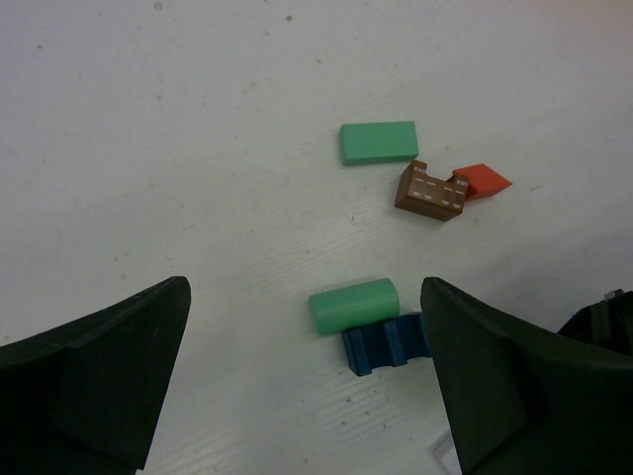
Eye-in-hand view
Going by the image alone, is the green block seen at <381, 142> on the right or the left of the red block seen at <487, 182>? left
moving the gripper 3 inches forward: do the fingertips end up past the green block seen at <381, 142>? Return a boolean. false
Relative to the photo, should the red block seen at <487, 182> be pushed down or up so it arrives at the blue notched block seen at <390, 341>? down
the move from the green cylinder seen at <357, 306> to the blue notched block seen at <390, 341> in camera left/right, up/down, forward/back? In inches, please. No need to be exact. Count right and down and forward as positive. [+1, +1, +0]
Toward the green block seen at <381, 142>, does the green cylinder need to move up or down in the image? up
